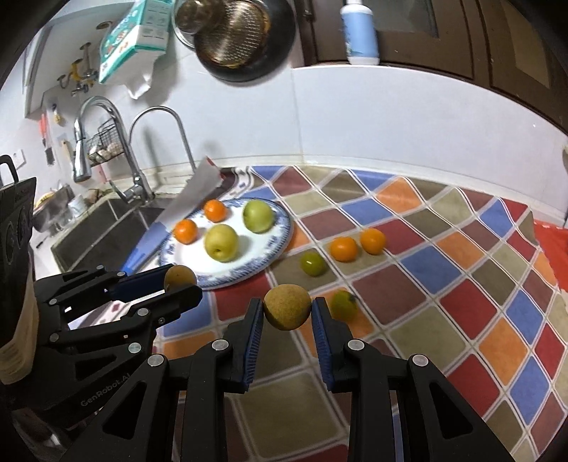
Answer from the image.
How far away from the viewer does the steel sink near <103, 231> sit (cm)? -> 50.6 centimeters.
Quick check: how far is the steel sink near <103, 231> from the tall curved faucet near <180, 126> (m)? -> 0.431 meters.
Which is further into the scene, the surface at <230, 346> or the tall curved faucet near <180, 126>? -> The tall curved faucet near <180, 126>.
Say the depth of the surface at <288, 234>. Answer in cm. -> 30.4 centimeters.
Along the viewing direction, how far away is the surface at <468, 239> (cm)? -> 26.2 centimeters.
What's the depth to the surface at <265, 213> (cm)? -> 31.4 centimeters.
